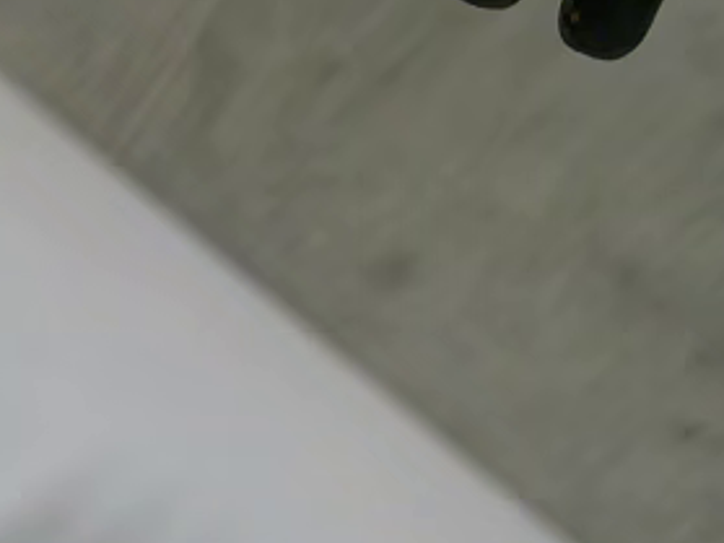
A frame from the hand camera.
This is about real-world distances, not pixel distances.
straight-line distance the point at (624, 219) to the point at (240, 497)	30.1 centimetres
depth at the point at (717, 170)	62.6 centimetres
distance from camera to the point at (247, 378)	58.3 centimetres
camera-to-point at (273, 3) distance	67.3 centimetres
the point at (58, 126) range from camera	71.5 centimetres
